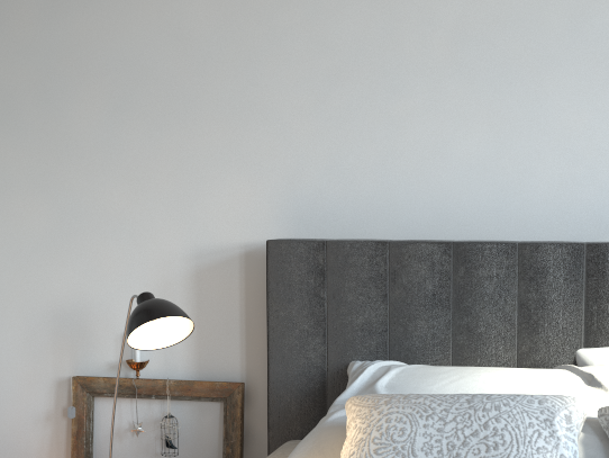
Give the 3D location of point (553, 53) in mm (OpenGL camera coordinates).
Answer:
(659, 463, -2636)

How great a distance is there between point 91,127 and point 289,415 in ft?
3.38

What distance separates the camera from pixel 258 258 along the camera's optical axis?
2.86m

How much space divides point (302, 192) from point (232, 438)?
0.73 meters

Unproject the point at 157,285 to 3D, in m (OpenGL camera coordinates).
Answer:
(-0.43, -0.17, -2.95)

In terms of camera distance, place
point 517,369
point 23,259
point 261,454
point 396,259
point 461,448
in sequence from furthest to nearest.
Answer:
1. point 23,259
2. point 261,454
3. point 396,259
4. point 517,369
5. point 461,448

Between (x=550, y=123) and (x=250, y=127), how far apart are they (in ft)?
2.74

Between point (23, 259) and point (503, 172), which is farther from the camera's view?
point (23, 259)

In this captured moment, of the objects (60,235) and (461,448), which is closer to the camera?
(461,448)

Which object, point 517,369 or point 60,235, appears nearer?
point 517,369

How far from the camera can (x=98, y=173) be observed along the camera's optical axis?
299cm

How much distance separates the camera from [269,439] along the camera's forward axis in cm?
270

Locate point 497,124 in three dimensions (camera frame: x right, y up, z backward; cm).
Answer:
(52, 28, -268)

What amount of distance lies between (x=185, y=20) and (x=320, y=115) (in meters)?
0.48

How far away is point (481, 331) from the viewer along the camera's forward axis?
254 cm

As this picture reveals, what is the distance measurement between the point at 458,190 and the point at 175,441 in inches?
43.8

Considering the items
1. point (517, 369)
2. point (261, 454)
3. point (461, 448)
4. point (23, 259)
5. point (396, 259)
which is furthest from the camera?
point (23, 259)

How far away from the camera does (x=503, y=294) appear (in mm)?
2521

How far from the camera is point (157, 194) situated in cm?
294

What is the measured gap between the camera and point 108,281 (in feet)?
9.81

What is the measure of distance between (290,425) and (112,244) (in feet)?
2.54

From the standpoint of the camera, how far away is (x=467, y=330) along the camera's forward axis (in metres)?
2.55

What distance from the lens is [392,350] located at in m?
2.60
